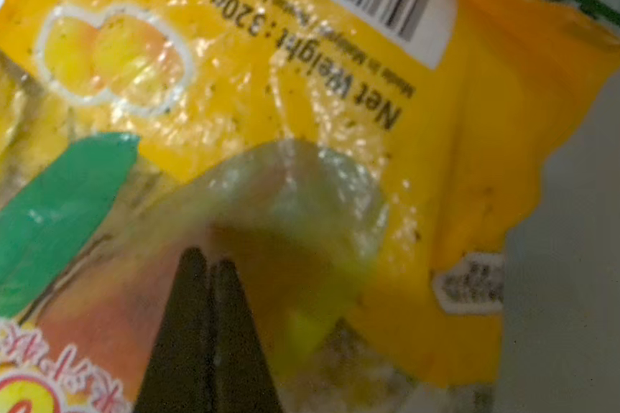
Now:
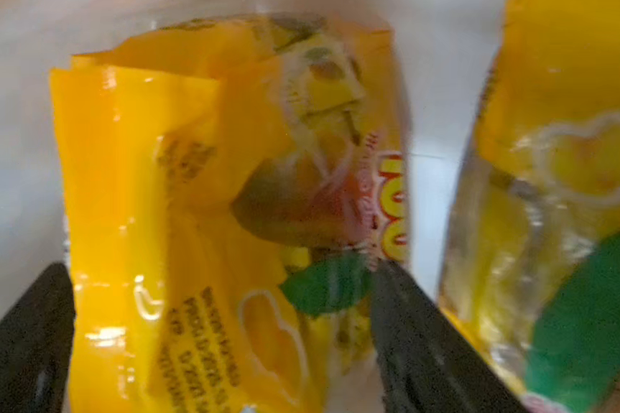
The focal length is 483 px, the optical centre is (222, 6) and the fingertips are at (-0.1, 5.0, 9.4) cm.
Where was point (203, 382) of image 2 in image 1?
out of view
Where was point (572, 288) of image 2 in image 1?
[31, 184]
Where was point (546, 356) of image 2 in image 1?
out of view
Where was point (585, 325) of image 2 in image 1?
[34, 230]
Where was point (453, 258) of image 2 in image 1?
out of view
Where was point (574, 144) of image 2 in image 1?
[80, 32]
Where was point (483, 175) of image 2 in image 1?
out of view
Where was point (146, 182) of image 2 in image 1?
out of view
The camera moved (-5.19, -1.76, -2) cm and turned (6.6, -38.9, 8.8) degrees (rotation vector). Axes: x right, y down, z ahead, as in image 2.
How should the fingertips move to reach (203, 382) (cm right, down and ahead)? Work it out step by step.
Match in image 1: out of view, so can't triangulate
Depth ≈ 13.2 cm
Right of the camera ≈ -0.5 cm
Down from the camera ≈ 9.6 cm
Offset = (right, down, depth) - fingertips = (-0.5, 9.6, 13.2) - (-0.1, 5.0, 9.4) = (-0.4, 4.6, 3.8) cm
If I closed now, would that point be between the fingertips? no
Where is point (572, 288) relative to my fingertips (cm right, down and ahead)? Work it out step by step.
Match in image 1: (31, 184)
Lens distortion: small
Corrected for the turn = (31, 184) rotated by (-6.6, 38.9, -8.8) degrees = (407, 252)
Parallax in x = 407 - 572 = -165 px
Pixels from centre = 407 - 222 = 185 px
Depth = (focal length · move right - pixels from centre · move ahead) / parallax = (483 · (-5.19) - 185 · (-2)) / (-165) = (-2506.77 - (-370)) / (-165) = -2136.77 / (-165) = 13.0 cm
Right of the camera ≈ 9.5 cm
Down from the camera ≈ 7.1 cm
Offset = (right, down, depth) - fingertips = (9.5, 7.1, 13.0) - (-0.1, 5.0, 9.4) = (9.6, 2.1, 3.6) cm
If I closed now, would that point be between the fingertips? no
